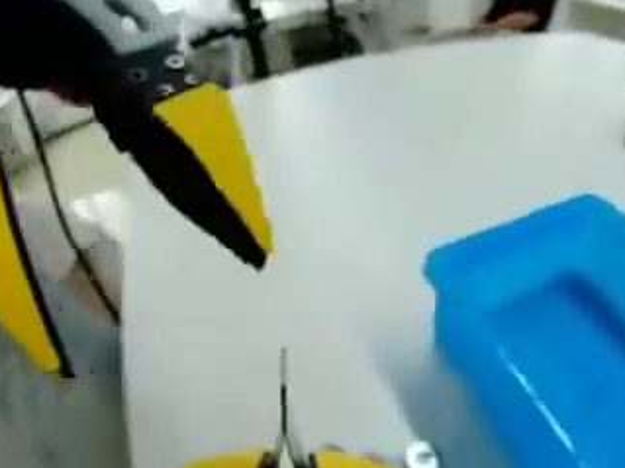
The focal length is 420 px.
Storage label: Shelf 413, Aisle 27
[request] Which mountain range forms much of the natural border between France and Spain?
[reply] The Pyrenees form much of the natural border between France and Spain.
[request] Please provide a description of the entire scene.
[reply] A white table with a curved edge occupies most of the view, and a blue container rests on its right side. A yellow and black gripper reaches in from the upper left, while a thin, pointed metal tool is visible at the bottom between yellow parts. The background is blurred and cluttered.
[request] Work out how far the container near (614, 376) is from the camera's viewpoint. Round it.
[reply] I'd estimate 16 cm.
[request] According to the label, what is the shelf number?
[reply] The shelf number is 413.
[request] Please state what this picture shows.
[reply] The picture shows a white table with a blue container on it, viewed from a robot's camera, with yellow and black gripper parts also in view.
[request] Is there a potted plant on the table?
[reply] No, there is no potted plant on the table.
